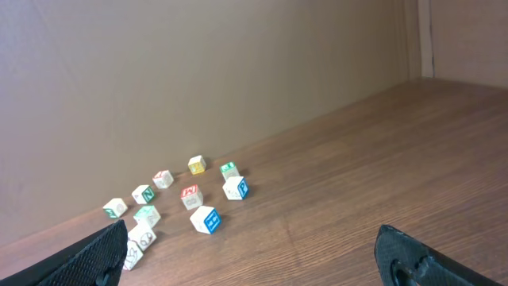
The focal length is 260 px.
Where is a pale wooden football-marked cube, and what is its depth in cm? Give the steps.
Pixel: (205, 218)
Endpoints: (196, 210), (215, 229)
Size in pixels = sqrt((215 - 196)^2 + (229 - 210)^2) = 27 px
Real size ≈ 4.2 cm
Distance = focal length * real size / size in pixels = 260 * 4.2 / 27 = 40.4 cm
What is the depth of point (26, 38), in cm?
48.7
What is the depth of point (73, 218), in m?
0.623
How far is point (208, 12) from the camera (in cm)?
52.5
